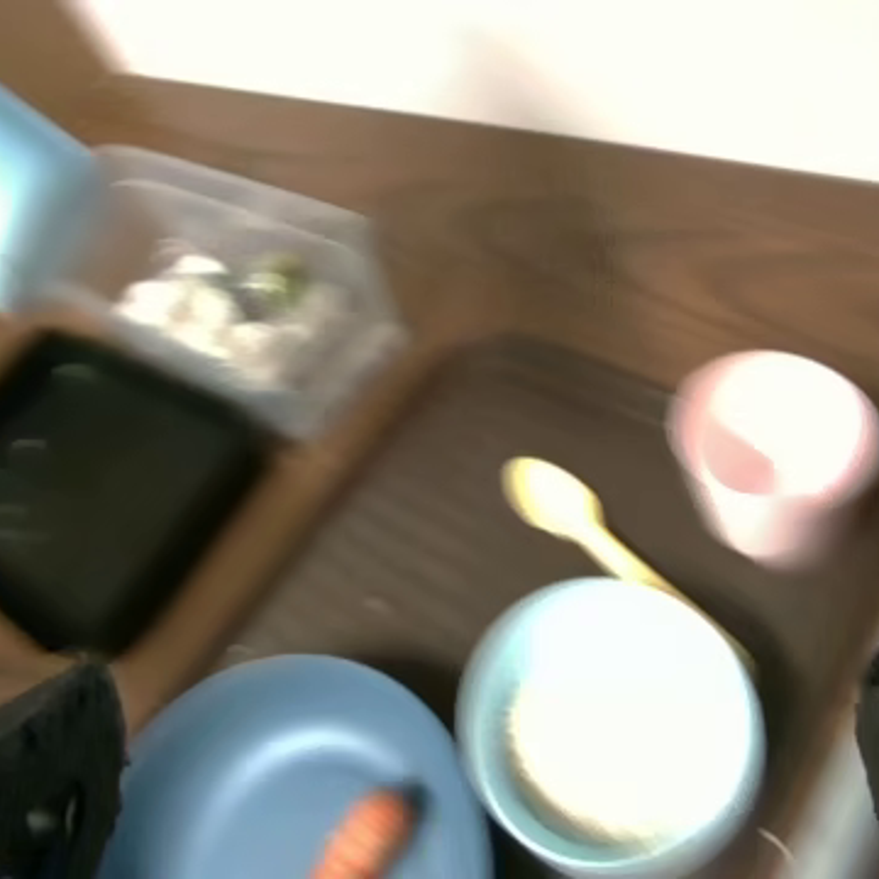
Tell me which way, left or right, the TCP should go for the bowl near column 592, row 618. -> Right
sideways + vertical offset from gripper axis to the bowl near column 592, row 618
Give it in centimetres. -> Right: 5.4 cm and down: 16.1 cm
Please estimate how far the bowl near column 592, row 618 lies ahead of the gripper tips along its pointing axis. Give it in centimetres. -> 23.0 cm
